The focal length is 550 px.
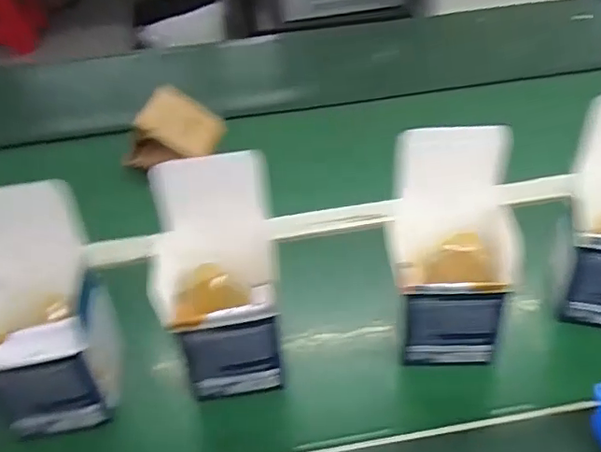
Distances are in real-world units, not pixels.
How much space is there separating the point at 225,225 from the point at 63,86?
1285 millimetres

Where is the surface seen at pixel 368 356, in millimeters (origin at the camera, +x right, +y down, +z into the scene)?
(58, 112, 478)

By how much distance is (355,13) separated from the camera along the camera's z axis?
233.3 cm

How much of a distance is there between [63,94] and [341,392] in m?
1.347

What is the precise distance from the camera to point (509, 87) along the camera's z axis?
90.0cm

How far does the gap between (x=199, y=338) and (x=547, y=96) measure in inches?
28.59

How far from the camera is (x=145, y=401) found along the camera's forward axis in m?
0.458

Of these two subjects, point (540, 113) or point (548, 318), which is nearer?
point (548, 318)

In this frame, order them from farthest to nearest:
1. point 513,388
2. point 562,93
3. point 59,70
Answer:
point 59,70
point 562,93
point 513,388

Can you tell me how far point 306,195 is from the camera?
94.0cm

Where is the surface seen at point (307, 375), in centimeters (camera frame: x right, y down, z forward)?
(0.6, 12.8, 47.4)

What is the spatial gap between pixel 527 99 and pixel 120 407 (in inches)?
30.19

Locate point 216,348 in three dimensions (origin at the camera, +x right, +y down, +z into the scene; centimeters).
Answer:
(-6.4, 9.4, 42.4)

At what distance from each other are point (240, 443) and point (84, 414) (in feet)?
0.414

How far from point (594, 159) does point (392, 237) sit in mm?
185

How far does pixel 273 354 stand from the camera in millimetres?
444

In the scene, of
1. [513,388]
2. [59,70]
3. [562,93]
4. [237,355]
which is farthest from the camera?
[59,70]

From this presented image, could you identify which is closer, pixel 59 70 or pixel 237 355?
pixel 237 355

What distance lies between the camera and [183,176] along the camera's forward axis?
0.424 metres

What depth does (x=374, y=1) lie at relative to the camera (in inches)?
90.21

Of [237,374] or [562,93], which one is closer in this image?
[237,374]

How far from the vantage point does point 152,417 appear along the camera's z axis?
0.456 meters

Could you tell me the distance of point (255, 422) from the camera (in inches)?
18.29
